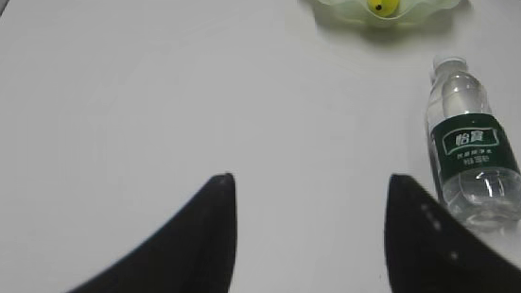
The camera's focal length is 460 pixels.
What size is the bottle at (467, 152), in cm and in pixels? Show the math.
Actual size ≈ 16.1 cm
Edge pixels: (434, 66), (496, 226)
Apparent size = √((496 - 434)² + (226 - 66)²) = 172 px
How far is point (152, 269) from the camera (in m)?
0.075
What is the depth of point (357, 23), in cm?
54.6
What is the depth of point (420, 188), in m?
0.108
